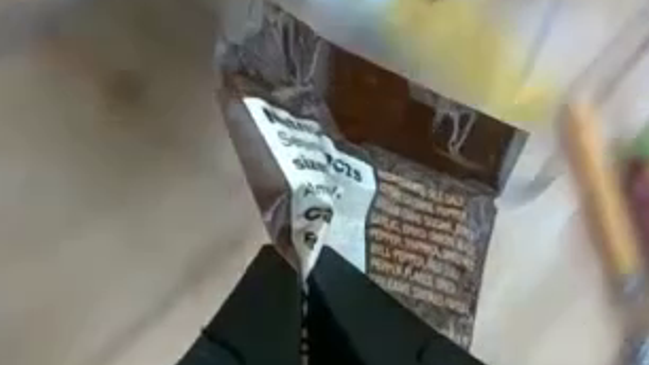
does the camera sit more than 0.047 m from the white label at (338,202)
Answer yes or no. yes
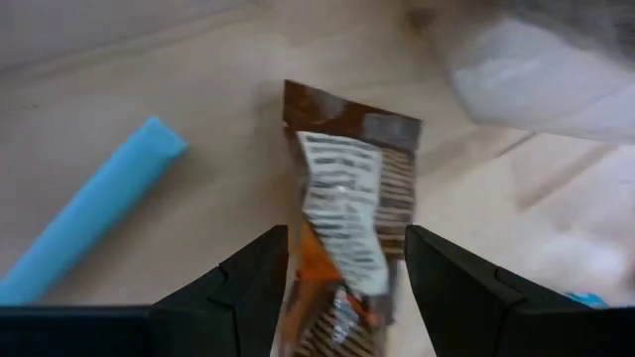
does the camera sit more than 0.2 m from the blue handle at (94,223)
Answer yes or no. no
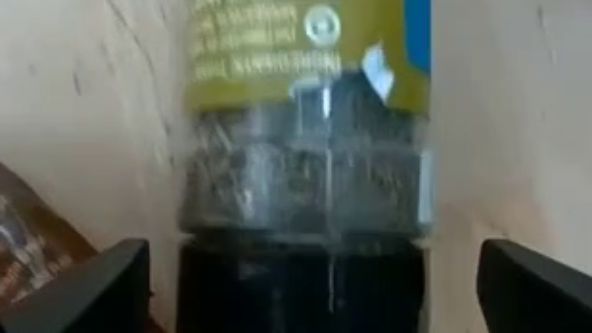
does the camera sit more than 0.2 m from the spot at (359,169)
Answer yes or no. no
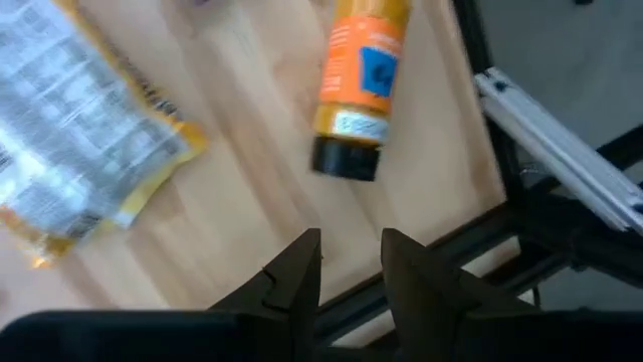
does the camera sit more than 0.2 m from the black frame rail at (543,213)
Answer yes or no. yes
